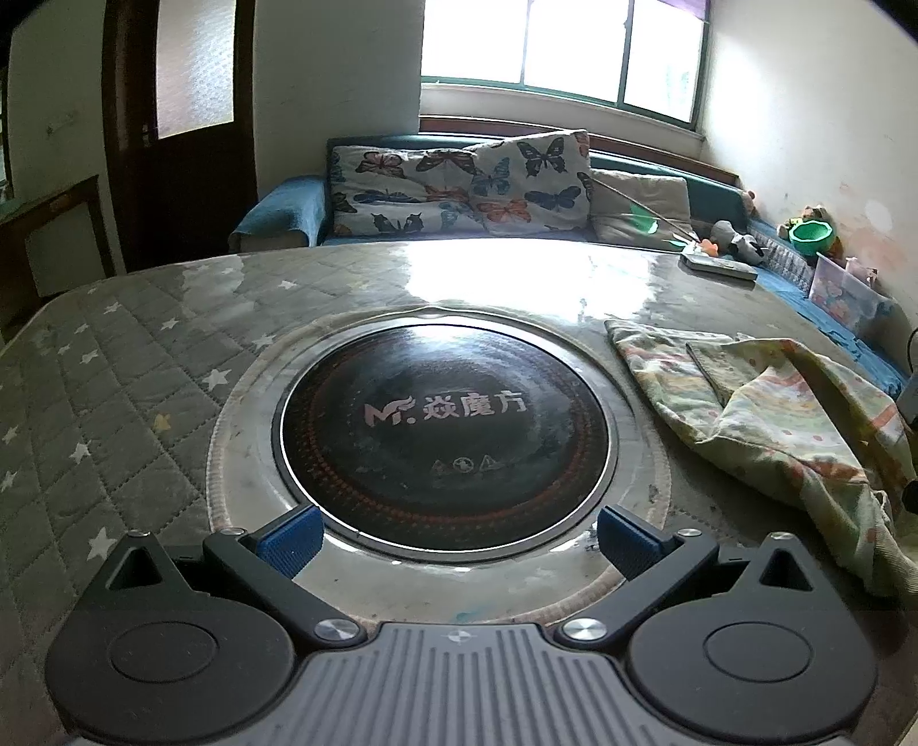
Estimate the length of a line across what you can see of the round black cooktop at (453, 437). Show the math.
Real span ≈ 22.4 cm
Opposite edges: (275, 437), (609, 437)
Apparent span = 609 - 275 = 334 px
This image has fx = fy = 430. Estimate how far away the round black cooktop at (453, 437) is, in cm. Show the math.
Depth = focal length * real span / apparent span = 430 * 22.4 / 334 = 28.8 cm
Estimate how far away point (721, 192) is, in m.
1.908
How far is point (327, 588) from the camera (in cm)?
18.6
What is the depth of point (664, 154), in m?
2.059
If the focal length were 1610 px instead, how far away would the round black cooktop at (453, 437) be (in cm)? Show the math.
Depth = focal length * real span / apparent span = 1610 * 22.4 / 334 = 108.0 cm
